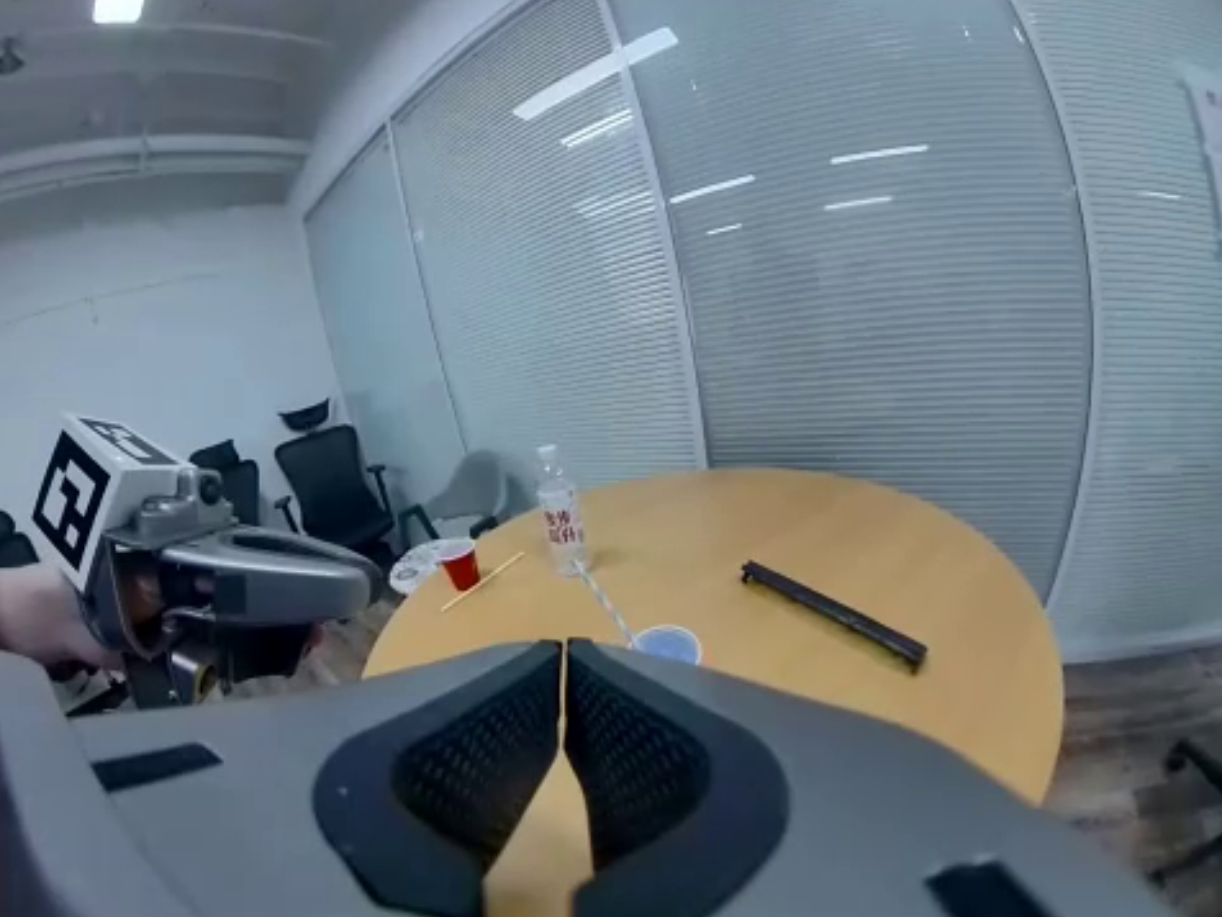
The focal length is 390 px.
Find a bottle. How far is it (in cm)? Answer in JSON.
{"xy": [558, 499], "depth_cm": 61.2}
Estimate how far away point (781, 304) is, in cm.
87.9
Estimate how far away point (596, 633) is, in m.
0.498
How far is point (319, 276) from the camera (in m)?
2.064
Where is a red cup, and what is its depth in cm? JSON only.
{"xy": [455, 553], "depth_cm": 66.3}
